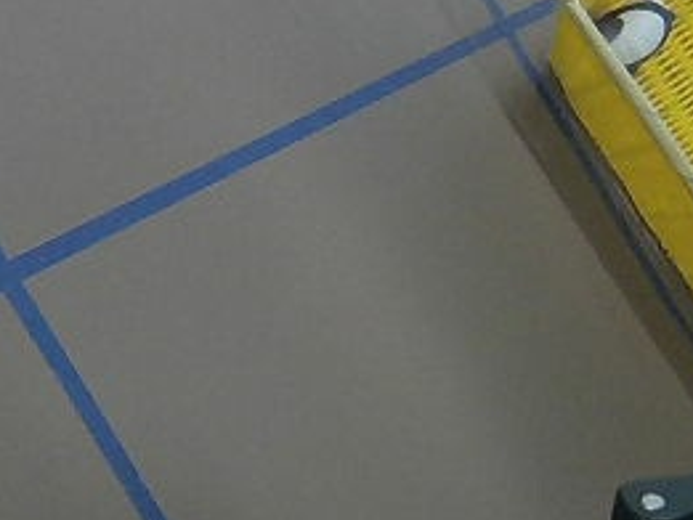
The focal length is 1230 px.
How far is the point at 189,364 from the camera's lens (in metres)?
0.533

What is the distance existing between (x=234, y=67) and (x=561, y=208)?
225 mm

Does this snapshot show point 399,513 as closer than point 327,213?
Yes

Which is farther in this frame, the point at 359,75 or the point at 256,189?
the point at 359,75

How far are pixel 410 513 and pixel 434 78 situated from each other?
25.7 centimetres

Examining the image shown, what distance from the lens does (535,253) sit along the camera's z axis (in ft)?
2.322

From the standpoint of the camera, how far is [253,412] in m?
0.546

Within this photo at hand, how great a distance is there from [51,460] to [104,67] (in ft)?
0.625

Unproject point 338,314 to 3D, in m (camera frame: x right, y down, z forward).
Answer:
(-0.004, 0.026, 0.600)

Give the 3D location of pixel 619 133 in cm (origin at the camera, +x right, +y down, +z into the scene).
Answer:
(15.5, -7.1, 74.1)

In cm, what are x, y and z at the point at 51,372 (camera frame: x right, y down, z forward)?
(-11.9, 4.5, 48.9)

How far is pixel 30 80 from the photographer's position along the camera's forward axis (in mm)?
538

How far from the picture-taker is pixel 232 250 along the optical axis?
22.56 inches

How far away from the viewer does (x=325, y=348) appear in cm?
58.6

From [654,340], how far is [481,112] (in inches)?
6.64

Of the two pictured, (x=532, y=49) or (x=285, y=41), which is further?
(x=532, y=49)

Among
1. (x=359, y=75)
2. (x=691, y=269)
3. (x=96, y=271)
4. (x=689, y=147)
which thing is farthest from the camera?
(x=689, y=147)

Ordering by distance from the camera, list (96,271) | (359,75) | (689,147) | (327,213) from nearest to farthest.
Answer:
(96,271), (327,213), (359,75), (689,147)

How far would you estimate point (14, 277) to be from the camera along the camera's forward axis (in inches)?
19.49

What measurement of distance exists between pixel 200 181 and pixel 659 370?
1.031 feet

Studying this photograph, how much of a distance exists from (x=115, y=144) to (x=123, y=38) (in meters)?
0.058

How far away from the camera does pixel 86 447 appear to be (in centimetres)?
48.6

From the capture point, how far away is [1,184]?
1.667 ft
